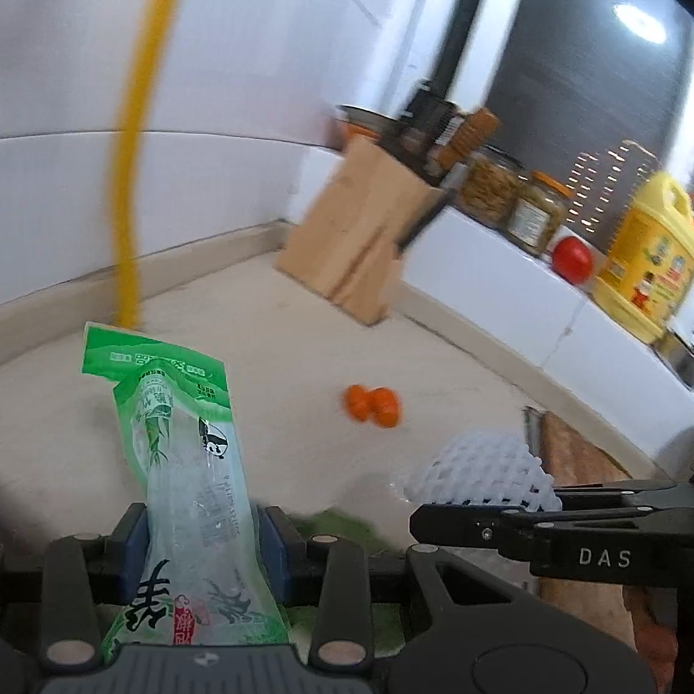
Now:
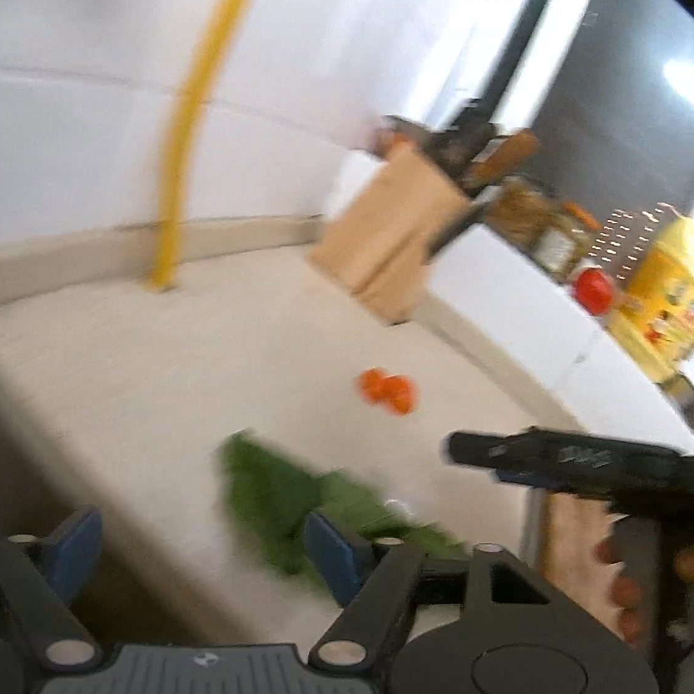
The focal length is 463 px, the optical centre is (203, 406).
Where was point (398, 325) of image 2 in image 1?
[377, 324]
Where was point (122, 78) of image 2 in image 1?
[50, 126]
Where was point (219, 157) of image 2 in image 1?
[168, 184]
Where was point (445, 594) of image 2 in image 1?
on the gripper
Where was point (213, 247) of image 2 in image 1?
[176, 276]
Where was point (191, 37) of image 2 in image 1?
[118, 67]
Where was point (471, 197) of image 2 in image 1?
[436, 184]
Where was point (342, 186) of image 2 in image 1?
[302, 186]
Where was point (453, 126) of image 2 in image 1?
[407, 111]
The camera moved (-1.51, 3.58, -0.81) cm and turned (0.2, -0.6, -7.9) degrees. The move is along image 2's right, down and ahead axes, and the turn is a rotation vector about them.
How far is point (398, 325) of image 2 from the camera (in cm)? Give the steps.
Match in image 1: (377, 324)
Lens distortion: too large to triangulate
Depth by eye ≈ 55.8 cm
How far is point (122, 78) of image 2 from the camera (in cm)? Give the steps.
Match in image 1: (50, 126)
Lens distortion: too large to triangulate
Depth by eye ≈ 26.6 cm
